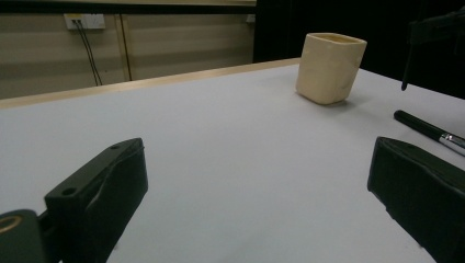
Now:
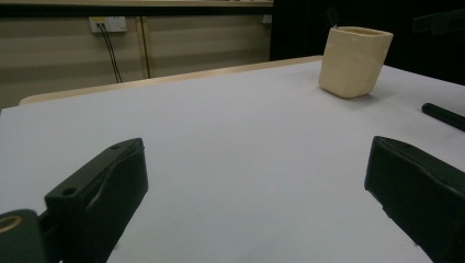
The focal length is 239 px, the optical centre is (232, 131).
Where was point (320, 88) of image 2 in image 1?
[298, 93]
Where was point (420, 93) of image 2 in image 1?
[392, 100]
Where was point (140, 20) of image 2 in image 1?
[120, 17]
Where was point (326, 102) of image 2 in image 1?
[302, 108]
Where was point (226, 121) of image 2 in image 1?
[200, 129]
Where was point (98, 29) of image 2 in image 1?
[73, 25]
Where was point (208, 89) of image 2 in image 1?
[185, 94]
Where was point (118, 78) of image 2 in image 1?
[97, 77]
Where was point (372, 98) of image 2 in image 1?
[347, 104]
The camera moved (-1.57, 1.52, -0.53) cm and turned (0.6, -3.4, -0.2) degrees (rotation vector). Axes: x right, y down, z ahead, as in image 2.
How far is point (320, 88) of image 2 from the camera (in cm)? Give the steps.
Same point in image 1: (298, 93)
Lens distortion: small
Without the rotation = (298, 93) rotated by (-0.6, 3.4, 0.2) degrees = (314, 95)
Parallax in y = 95 − 88 = 7 px, too small to triangulate
Estimated depth ≈ 46.2 cm
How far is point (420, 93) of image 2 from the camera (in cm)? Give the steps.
Same point in image 1: (392, 100)
Lens distortion: small
Without the rotation = (392, 100) rotated by (-0.6, 3.4, 0.2) degrees = (413, 102)
Parallax in y = 102 − 93 = 9 px, too small to triangulate
Estimated depth ≈ 46.4 cm
